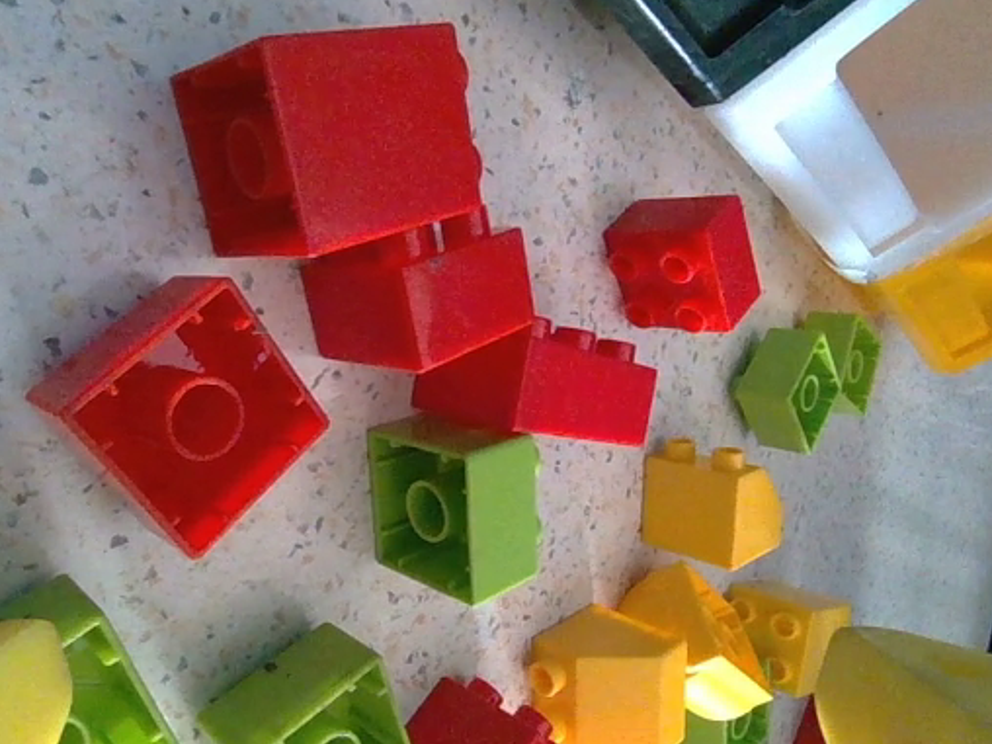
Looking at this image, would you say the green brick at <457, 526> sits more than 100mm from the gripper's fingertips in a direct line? No
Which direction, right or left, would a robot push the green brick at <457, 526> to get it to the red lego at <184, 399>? left
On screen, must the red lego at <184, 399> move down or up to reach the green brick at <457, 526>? down
